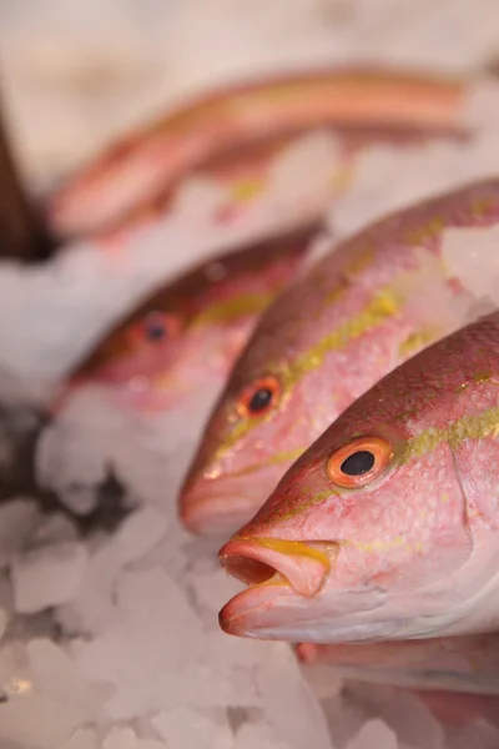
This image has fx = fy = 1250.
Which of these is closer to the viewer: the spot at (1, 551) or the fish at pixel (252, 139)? The spot at (1, 551).
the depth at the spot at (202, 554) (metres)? 0.402 m.
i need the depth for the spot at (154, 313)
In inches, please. 19.3 in.
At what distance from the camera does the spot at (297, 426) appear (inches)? 14.8 in.
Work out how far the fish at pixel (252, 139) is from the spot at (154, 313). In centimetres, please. 15.1 cm.
